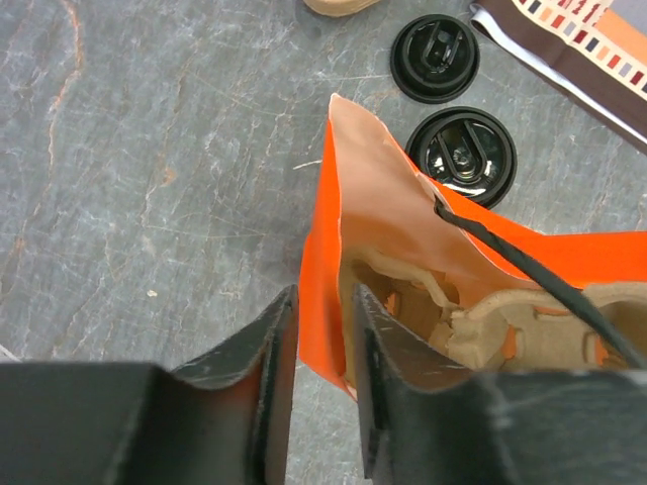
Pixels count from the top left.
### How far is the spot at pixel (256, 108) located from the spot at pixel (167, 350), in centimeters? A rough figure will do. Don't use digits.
Twenty-seven centimetres

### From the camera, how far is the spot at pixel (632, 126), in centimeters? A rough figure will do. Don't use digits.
Forty centimetres

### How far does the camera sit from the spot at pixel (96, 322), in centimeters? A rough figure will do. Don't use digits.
Forty-two centimetres

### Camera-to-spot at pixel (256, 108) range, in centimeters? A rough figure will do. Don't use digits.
Forty-one centimetres

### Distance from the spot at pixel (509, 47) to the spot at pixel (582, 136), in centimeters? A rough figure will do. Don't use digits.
Twelve centimetres

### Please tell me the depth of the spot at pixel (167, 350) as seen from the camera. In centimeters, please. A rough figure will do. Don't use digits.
Forty-two centimetres

